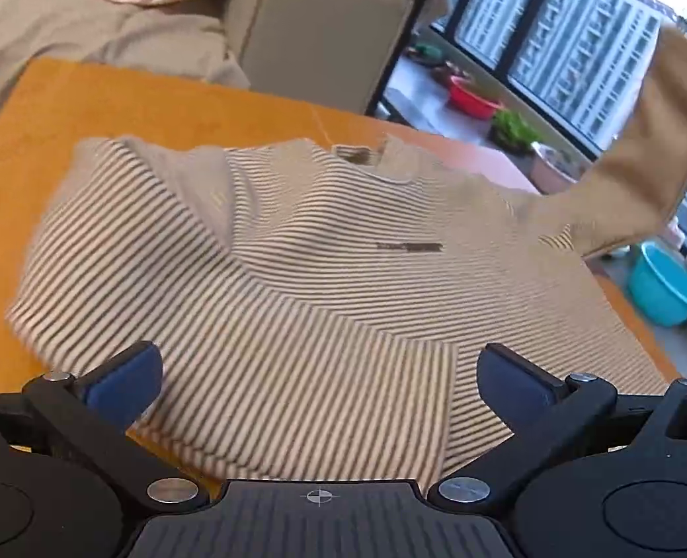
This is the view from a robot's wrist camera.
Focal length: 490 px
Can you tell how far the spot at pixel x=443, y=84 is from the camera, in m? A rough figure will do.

Approximately 2.84 meters

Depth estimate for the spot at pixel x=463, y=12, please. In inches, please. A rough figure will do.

Approximately 124 inches

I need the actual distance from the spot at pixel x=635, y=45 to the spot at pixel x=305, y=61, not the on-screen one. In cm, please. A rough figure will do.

Approximately 228 centimeters

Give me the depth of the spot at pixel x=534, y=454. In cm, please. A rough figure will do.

Approximately 7 centimeters

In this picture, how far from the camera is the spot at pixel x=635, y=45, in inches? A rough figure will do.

Approximately 81 inches

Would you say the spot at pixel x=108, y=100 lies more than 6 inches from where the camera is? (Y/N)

Y

